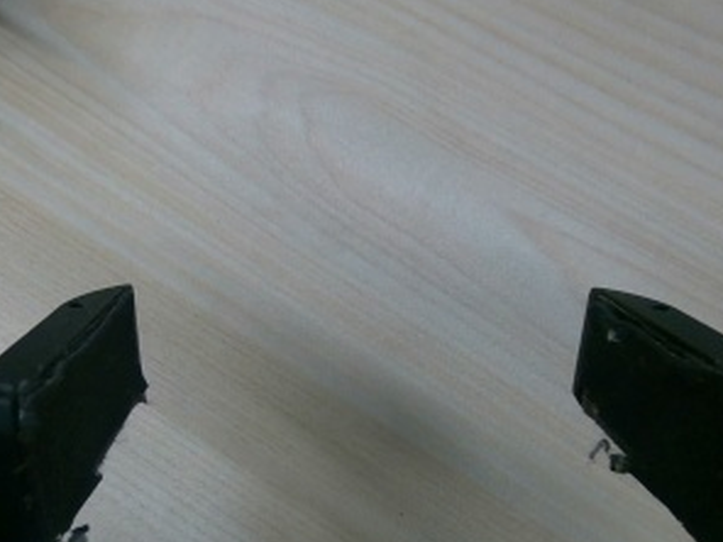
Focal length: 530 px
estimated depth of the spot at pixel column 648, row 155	166 millimeters.
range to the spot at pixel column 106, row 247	142 millimeters.
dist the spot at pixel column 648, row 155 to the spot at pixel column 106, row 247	160 millimeters.
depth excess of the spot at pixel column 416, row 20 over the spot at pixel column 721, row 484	98 millimeters.
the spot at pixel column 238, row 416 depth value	136 millimeters.
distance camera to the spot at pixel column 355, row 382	141 millimeters.
